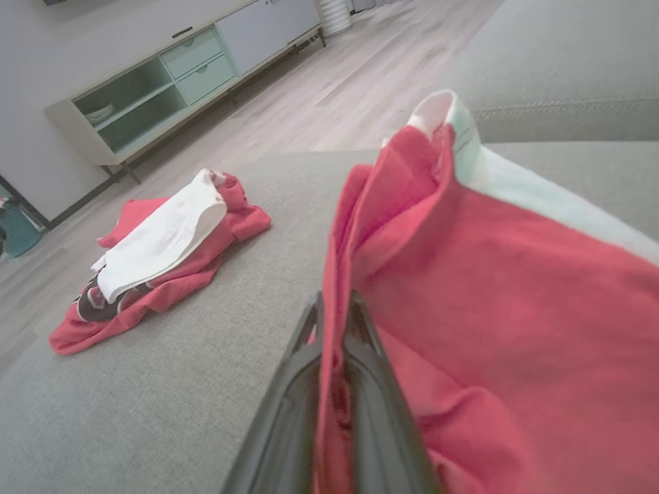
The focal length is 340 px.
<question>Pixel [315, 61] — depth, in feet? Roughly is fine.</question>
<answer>9</answer>
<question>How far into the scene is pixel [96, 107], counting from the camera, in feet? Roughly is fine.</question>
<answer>6</answer>
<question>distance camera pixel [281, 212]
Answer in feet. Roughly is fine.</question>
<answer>1</answer>
